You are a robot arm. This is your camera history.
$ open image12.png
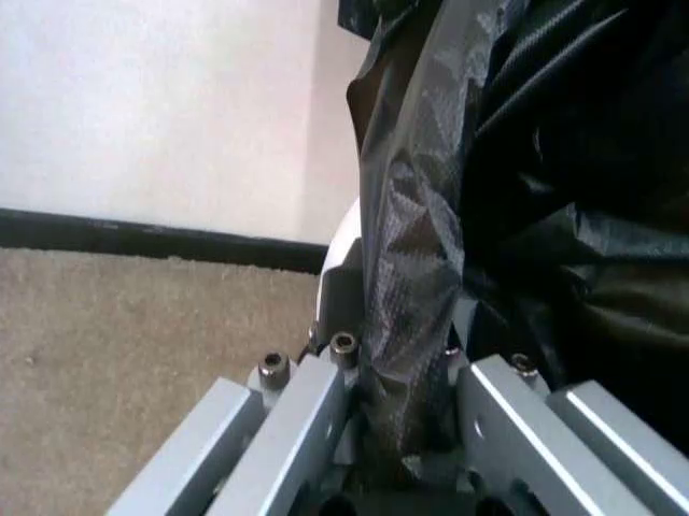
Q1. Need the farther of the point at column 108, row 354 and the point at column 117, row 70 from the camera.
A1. point at column 108, row 354

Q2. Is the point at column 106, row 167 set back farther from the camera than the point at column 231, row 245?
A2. No

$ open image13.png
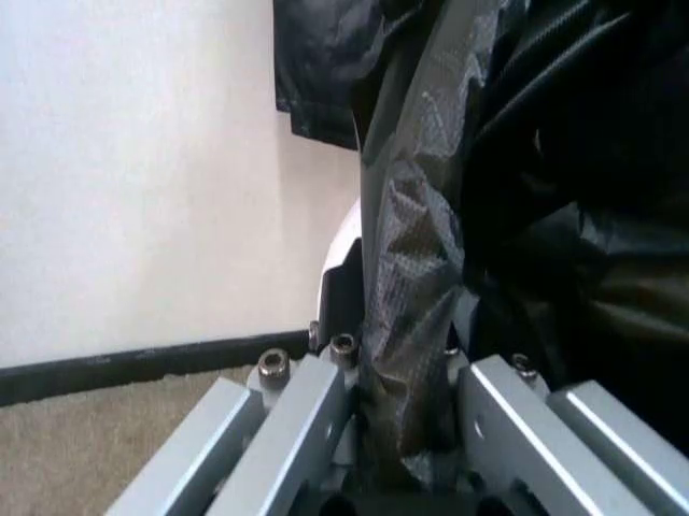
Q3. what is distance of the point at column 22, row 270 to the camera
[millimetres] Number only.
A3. 427

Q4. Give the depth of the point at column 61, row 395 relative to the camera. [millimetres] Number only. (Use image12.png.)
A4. 433

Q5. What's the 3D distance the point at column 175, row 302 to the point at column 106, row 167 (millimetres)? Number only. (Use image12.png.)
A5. 169

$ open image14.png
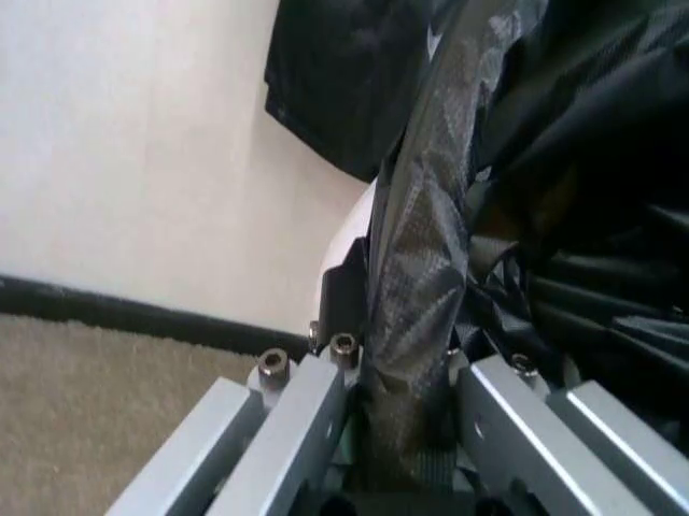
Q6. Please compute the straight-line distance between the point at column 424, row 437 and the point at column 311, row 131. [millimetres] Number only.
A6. 257

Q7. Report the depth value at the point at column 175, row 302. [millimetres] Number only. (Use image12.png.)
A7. 531

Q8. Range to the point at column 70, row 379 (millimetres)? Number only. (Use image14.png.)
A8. 453

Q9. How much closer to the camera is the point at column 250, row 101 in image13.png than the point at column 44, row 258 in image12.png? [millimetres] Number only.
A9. 119

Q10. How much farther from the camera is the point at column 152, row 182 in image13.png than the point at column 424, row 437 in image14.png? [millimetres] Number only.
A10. 327

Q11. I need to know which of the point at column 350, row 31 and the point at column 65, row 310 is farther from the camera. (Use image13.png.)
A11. point at column 65, row 310

